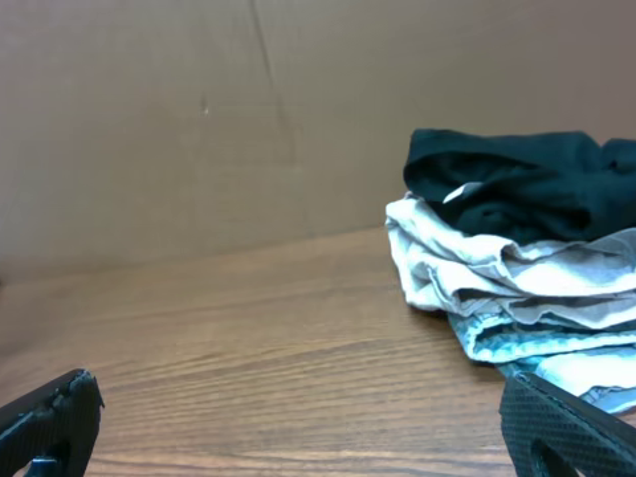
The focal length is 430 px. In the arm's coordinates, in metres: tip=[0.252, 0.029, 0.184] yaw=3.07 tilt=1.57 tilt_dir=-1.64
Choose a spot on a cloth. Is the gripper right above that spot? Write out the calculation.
Cloth: at (619, 376)
Spot straight below the gripper: below the image
Gap right in the image ≈ 0.171 m
Gap up in the image ≈ 0.142 m
Image right, in the arm's axes = (cos(yaw), sin(yaw)) = (cos(3.07), sin(3.07)) = (-0.997, 0.072)
Image up, in the arm's axes = (-sin(yaw), cos(yaw)) = (-0.072, -0.997)
Move = gap right · image right + gap up · image up = 0.171 · (-0.997, 0.072) + 0.142 · (-0.072, -0.997) = (-0.181, -0.129) m
New position = tip + move = (0.252, 0.029) + (-0.181, -0.129) = (0.071, -0.100) m
Length of the move = √((-0.181)² + (-0.129)²) = 0.222 m
Lined up (within 0.02 m)? 0.222 ≥ 0.02, so no
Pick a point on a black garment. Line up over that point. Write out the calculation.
Black garment: at (570, 190)
Spot straight below the gripper: below the image
Gap right in the image ≈ 0.178 m
Gap up in the image ≈ 0.215 m
Image right, in the arm's axes = (cos(yaw), sin(yaw)) = (cos(3.07), sin(3.07)) = (-0.997, 0.072)
Image up, in the arm's axes = (-sin(yaw), cos(yaw)) = (-0.072, -0.997)
Move = gap right · image right + gap up · image up = 0.178 · (-0.997, 0.072) + 0.215 · (-0.072, -0.997) = (-0.193, -0.202) m
New position = tip + move = (0.252, 0.029) + (-0.193, -0.202) = (0.059, -0.173) m
Length of the move = √((-0.193)² + (-0.202)²) = 0.279 m
Lined up before the move (within 0.02 m)? 0.279 ≥ 0.02, so no
